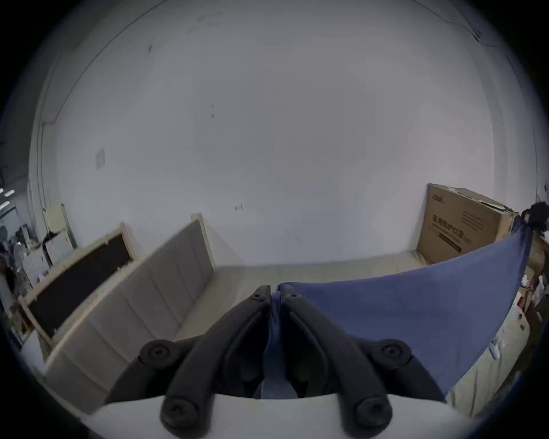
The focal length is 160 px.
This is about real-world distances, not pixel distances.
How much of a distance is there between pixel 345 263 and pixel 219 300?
30.68 inches

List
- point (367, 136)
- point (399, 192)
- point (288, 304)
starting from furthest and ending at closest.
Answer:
point (399, 192), point (367, 136), point (288, 304)

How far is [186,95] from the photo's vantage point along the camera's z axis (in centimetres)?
71.3

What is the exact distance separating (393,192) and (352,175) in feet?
1.00

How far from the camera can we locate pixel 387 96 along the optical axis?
24.21 inches

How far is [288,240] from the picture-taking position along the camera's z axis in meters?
0.98

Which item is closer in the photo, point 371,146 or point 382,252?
point 371,146

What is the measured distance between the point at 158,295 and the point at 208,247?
53.0 centimetres

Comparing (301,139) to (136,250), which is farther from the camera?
(136,250)

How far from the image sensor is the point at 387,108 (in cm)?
64.7

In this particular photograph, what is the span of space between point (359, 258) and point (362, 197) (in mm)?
408

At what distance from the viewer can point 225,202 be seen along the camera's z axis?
3.065ft

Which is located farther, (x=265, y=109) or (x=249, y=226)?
(x=249, y=226)

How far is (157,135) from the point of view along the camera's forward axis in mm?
809

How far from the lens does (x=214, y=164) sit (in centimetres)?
86.2

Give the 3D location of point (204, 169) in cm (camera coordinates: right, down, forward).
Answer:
(-41.3, -29.7, 87.4)

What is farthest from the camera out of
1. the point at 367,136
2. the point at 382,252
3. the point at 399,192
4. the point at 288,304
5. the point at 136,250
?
the point at 136,250

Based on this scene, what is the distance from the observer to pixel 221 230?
1.00 m

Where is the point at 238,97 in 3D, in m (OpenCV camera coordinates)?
(-0.197, -0.670, 0.717)

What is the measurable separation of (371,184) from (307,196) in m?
0.39

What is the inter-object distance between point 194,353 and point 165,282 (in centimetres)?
73.1

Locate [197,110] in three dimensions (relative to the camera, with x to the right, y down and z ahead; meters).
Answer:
(-0.451, -0.640, 0.750)

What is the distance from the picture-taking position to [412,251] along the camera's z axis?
3.009 feet
